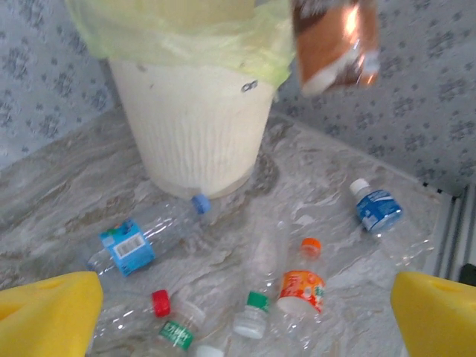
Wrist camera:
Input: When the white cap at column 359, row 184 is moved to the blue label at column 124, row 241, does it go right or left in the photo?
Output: left
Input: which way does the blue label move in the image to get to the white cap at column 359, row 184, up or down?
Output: up
